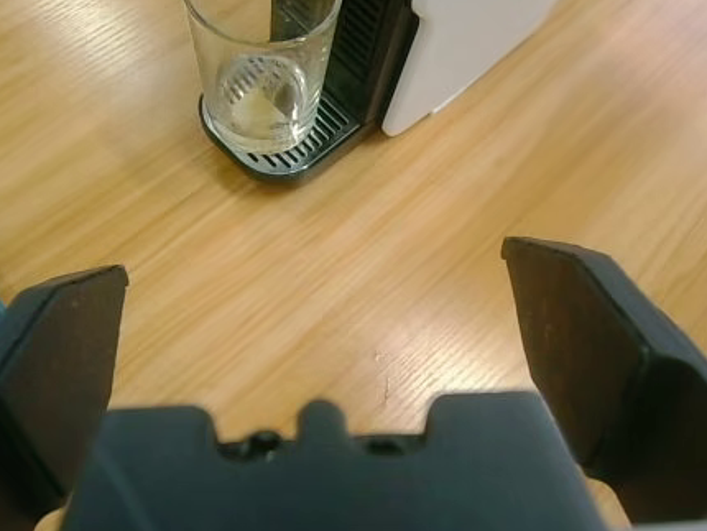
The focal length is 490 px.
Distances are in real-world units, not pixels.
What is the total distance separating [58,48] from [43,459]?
0.332 metres

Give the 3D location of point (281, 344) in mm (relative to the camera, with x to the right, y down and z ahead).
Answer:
(-41, 45, 274)

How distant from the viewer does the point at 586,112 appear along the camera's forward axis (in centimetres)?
38.8

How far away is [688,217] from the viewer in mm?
369

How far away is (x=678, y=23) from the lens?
447 mm

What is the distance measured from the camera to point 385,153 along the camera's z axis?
33.8cm

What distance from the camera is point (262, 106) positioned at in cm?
24.8

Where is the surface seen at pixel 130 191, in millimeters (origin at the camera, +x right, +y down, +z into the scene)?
(-136, -45, 290)

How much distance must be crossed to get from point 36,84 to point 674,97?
463mm

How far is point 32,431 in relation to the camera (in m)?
0.073

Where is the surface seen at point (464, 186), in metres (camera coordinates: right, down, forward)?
(0.074, -0.052, 0.341)

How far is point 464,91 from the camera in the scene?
372mm

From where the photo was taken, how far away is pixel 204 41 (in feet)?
0.706

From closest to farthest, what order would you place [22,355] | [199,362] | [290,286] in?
[22,355] < [199,362] < [290,286]

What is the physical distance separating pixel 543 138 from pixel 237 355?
0.265 m

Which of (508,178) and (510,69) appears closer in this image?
(508,178)

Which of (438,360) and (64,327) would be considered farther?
(438,360)

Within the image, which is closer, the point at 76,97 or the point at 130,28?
the point at 76,97

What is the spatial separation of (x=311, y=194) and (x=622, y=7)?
32.5cm

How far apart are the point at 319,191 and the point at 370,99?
6.3 cm

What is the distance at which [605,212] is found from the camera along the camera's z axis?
1.167 feet

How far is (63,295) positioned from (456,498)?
7.9 cm

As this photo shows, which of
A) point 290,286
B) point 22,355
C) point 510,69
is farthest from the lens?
point 510,69
